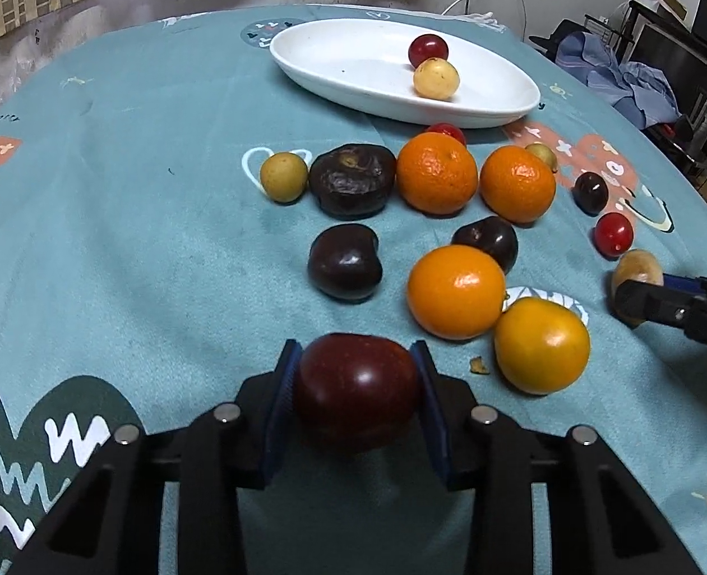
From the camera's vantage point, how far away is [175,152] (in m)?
0.19

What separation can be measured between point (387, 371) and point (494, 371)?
0.207 feet

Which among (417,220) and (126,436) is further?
(417,220)

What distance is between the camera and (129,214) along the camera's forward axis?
15.3 cm

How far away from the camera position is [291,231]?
161 mm

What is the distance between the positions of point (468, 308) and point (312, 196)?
0.10 m

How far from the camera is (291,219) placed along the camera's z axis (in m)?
0.17

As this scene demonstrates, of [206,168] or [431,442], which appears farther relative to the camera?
[206,168]

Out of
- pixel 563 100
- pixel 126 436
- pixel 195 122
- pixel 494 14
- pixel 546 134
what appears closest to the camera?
pixel 126 436

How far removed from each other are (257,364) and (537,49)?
1.54 metres

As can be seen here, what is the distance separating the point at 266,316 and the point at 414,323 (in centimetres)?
6.0

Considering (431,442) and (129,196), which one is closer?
(431,442)

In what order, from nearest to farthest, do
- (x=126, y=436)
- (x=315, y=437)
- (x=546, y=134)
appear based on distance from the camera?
(x=126, y=436), (x=315, y=437), (x=546, y=134)

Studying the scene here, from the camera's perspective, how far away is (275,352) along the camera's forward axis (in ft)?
0.41

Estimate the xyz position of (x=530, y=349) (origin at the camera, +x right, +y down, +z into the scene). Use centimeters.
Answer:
(6.2, 2.3, 10.9)

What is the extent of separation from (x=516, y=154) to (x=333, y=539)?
0.20 meters

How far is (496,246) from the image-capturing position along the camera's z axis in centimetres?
13.9

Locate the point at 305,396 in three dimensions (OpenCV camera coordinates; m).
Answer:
(-0.013, 0.031, 0.093)

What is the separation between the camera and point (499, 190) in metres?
0.17

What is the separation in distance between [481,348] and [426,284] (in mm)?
40

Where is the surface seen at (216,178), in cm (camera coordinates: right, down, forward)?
(-7.7, -6.1, 17.7)

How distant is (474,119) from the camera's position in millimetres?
208

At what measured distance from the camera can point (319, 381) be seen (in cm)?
9.2
